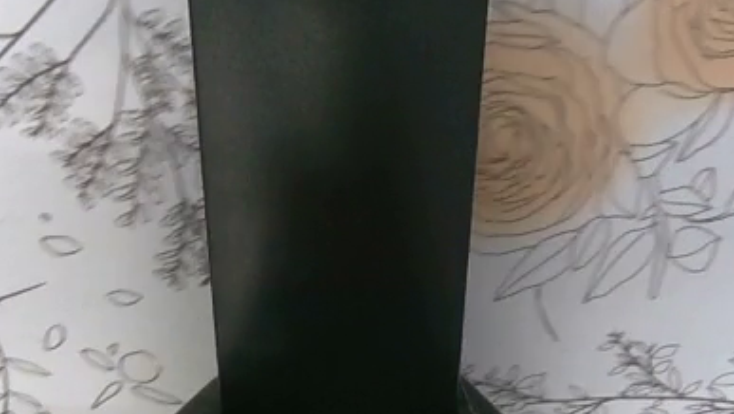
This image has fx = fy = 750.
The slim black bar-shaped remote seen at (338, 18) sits 7.6 centimetres from the gripper's fingertips.
